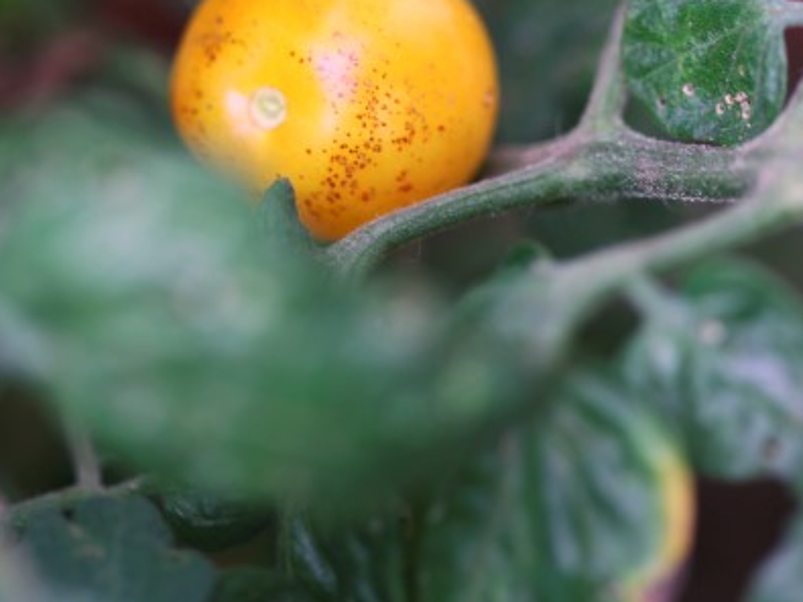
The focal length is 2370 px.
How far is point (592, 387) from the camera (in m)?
0.15
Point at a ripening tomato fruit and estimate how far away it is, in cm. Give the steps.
Location: (338, 80)
Opposite edges: (179, 47), (497, 108)
Apparent size = √((497 - 179)² + (108 - 47)²) = 324 px
Physical size ≈ 2.5 cm
Depth = focal length × physical size / apparent size = 2370 × 2.5 / 324 = 18.3 cm
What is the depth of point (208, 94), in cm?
18.5
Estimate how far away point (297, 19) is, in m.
0.18
